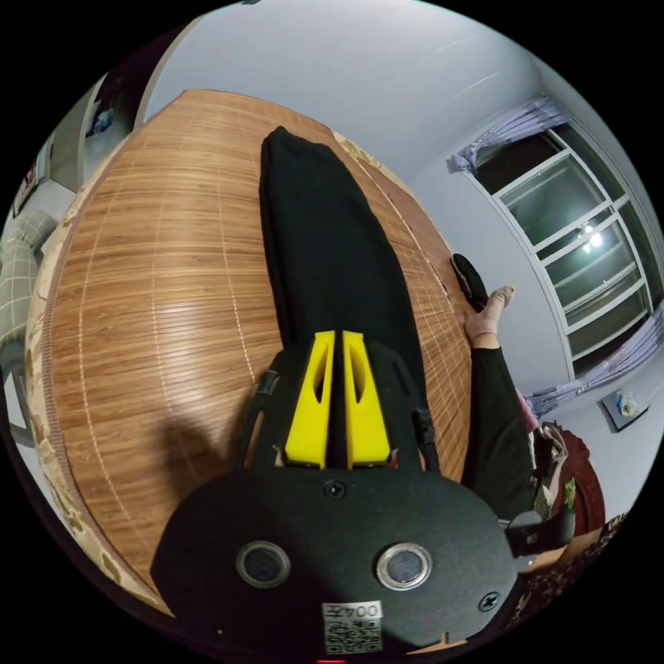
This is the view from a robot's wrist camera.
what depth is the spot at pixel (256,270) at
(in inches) 8.9 inches
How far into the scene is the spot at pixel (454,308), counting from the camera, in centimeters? 69.8 centimeters
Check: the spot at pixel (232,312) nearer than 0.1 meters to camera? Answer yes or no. no
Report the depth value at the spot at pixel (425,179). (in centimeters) 205.6 centimeters
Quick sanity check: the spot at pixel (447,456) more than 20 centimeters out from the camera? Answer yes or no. yes
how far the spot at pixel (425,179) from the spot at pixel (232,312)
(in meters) 3.223 meters
